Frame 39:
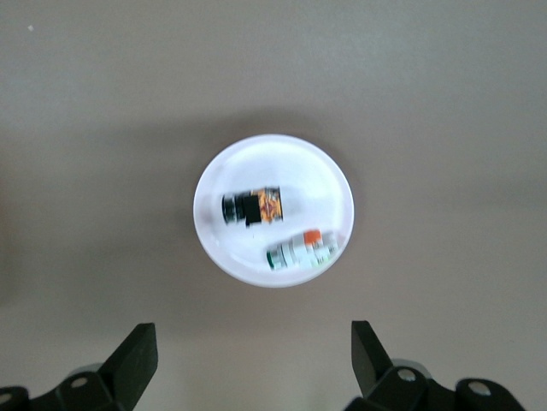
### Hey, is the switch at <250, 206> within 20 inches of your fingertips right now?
yes

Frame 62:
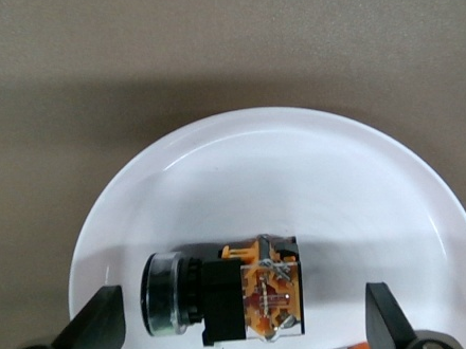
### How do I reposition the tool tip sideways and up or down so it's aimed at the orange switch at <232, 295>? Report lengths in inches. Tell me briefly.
0.2 inches to the left and 0.1 inches down.

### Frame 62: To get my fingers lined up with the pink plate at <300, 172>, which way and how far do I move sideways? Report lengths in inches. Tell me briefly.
Close to 0.9 inches to the right.

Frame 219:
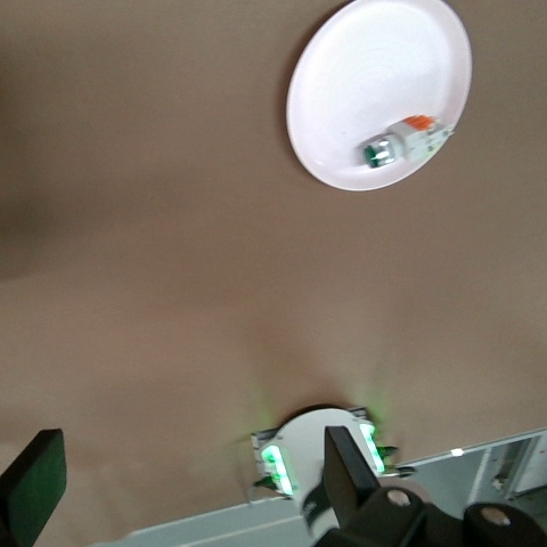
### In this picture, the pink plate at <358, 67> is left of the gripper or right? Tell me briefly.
Right, no doubt.

